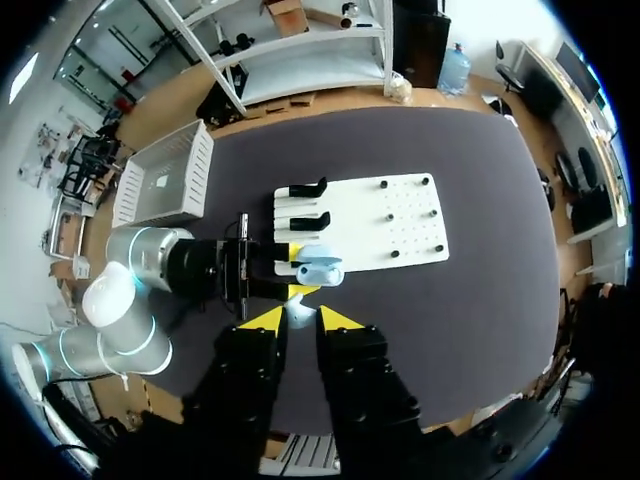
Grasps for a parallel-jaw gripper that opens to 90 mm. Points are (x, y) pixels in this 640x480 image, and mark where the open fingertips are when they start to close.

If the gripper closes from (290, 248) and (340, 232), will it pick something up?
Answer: No

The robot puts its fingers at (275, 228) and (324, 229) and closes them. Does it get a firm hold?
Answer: No

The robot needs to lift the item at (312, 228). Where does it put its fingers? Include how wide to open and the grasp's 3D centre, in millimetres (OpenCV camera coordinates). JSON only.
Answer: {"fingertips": [[310, 214], [313, 237]], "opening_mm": 41, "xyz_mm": [7, -12, 350]}

